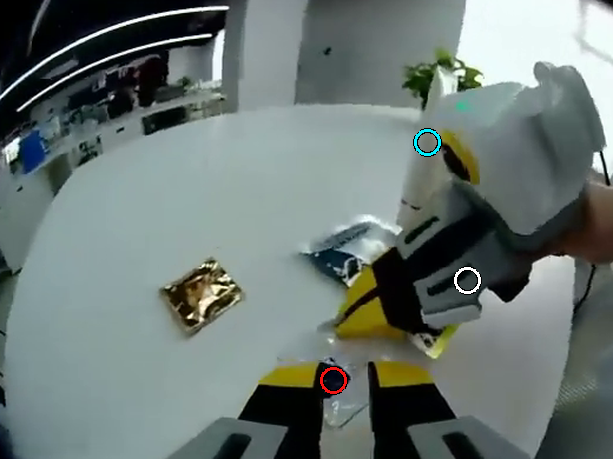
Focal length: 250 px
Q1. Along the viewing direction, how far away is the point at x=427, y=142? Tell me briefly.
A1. It's about 0.209 metres away.

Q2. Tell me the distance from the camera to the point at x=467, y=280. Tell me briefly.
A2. Roughly 0.103 metres from the viewpoint.

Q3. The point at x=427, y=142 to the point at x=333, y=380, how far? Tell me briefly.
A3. Just about 0.219 metres.

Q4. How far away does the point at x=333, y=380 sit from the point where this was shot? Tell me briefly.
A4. I'd estimate 0.137 metres.

